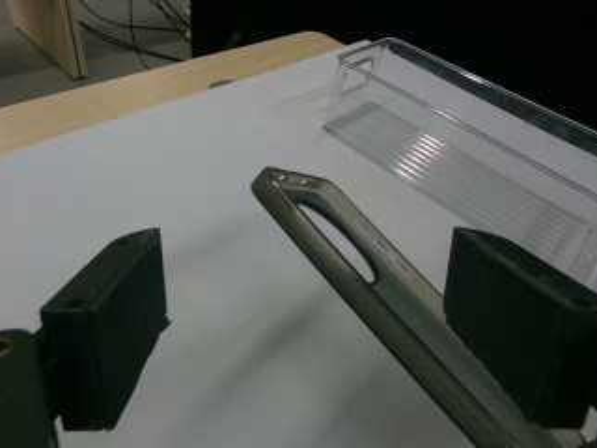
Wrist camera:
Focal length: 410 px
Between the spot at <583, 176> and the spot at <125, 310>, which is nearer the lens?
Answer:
spot at <125, 310>
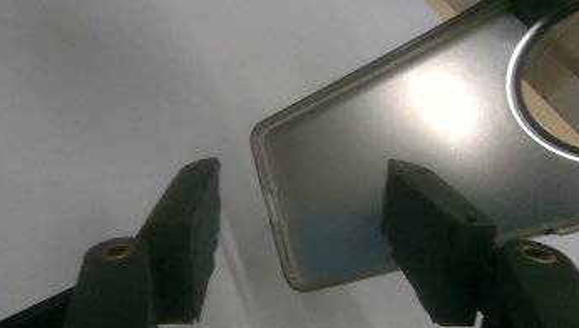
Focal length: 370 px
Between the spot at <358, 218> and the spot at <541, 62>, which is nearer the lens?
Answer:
spot at <358, 218>
